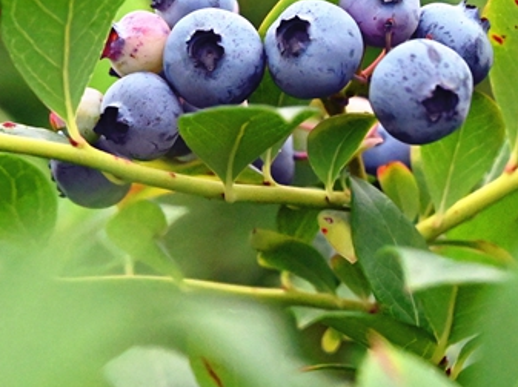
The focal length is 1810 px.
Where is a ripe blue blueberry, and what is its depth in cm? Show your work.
Location: (421, 91)
Edge pixels: (389, 132), (452, 49)
Size in pixels = sqrt((452 - 389)^2 + (132 - 49)^2) = 104 px
Real size: about 1.6 cm
Depth = focal length * real size / size in pixels = 1810 * 1.6 / 104 = 27.8 cm
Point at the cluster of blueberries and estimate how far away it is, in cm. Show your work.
Location: (292, 57)
Edge pixels: (86, 94), (489, 42)
Size in pixels = sqrt((489 - 86)^2 + (94 - 42)^2) = 406 px
Real size: about 6.2 cm
Depth = focal length * real size / size in pixels = 1810 * 6.2 / 406 = 27.6 cm
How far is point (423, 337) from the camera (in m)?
0.273
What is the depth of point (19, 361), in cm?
19.4
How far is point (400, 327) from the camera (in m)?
0.271
